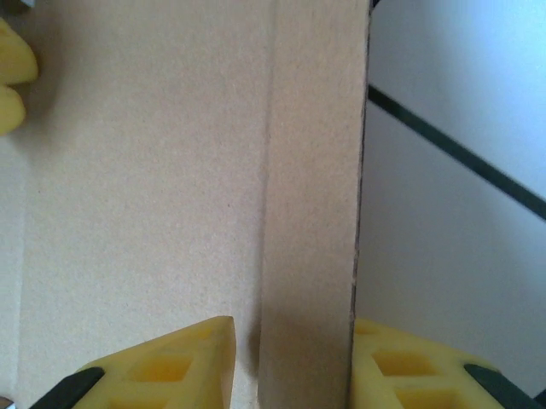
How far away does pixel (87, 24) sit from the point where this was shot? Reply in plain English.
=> 5.7 inches, roughly.
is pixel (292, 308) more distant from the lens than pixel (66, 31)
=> No
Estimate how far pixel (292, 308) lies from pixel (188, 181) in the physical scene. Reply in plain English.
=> The distance is about 2.4 inches.
